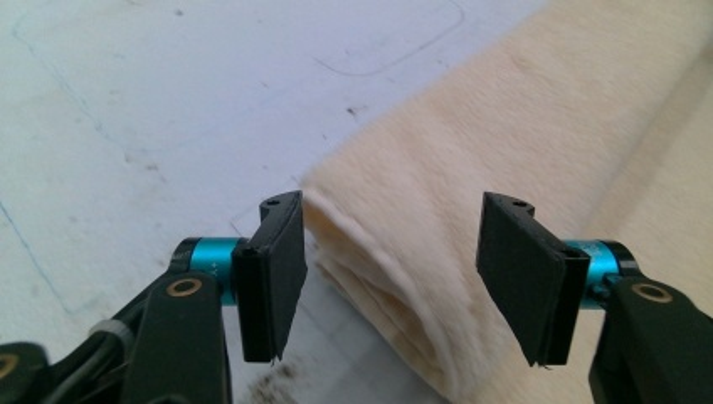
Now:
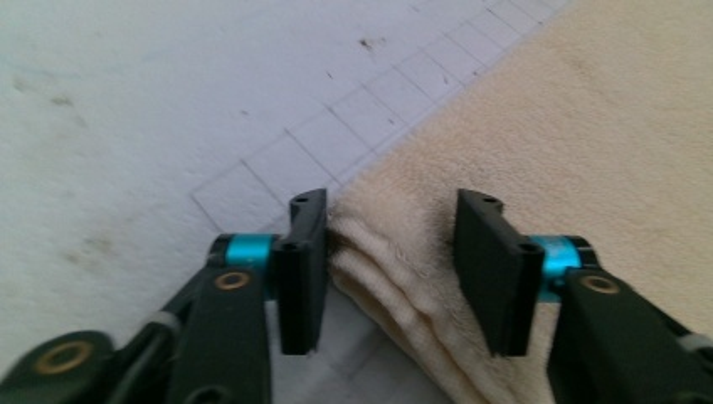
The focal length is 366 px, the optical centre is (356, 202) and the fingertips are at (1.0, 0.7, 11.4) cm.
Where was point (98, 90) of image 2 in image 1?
[173, 158]
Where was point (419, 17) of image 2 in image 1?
[394, 87]
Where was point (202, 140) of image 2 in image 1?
[237, 187]
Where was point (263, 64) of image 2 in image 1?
[278, 132]
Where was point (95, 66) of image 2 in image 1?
[170, 143]
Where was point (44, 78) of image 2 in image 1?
[141, 153]
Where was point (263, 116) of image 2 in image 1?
[277, 169]
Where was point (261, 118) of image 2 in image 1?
[275, 170]
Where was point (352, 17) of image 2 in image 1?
[343, 92]
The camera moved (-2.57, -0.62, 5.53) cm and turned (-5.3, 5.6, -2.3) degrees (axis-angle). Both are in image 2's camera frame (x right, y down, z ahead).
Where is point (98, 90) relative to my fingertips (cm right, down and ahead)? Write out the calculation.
Match in image 1: (173, 158)
Lens distortion: small
With the camera's turn undone = (173, 158) rotated by (5.3, -5.6, 2.3) degrees = (125, 111)
Disparity in x = 125 - 98 = 27 px
Pixels from centre = 125 - 356 = -231 px
Depth = (focal length · move right - pixels from centre · move ahead) / disparity = (366 · (-2.57) - (-231) · 5.53) / 27 = (-940.62 - (-1277.43)) / 27 = 336.81 / 27 = 12.5 cm
Right of the camera = (x - centre x) · depth / focal length = (98 - 356) · 12.5 / 366 = -8.8 cm
Down from the camera = (y - centre y) · depth / focal length = (90 - 202) · 12.5 / 366 = -3.8 cm
From the fingertips = (right, down, depth) - fingertips = (-8.8, -3.8, 12.5) - (1.0, 0.7, 11.4) = (-9.8, -4.5, 1.1) cm
Is that point where the fingertips would close? no
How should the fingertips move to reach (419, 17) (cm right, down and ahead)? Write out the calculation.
Match in image 1: (394, 87)
Lens distortion: small
With the camera's turn undone = (394, 87) rotated by (5.3, -5.6, 2.3) degrees = (364, 50)
Disparity in x = 364 - 419 = -55 px
Pixels from centre = 364 - 356 = 8 px
Depth = (focal length · move right - pixels from centre · move ahead) / disparity = (366 · (-2.57) - 8 · 5.53) / (-55) = (-940.62 - 44.24) / (-55) = -984.86 / (-55) = 17.9 cm
Right of the camera = (x - centre x) · depth / focal length = (419 - 356) · 17.9 / 366 = 3.1 cm
Down from the camera = (y - centre y) · depth / focal length = (17 - 202) · 17.9 / 366 = -9.0 cm
From the fingertips = (right, down, depth) - fingertips = (3.1, -9.0, 17.9) - (1.0, 0.7, 11.4) = (2.1, -9.7, 6.5) cm
Is that point where the fingertips would close? no
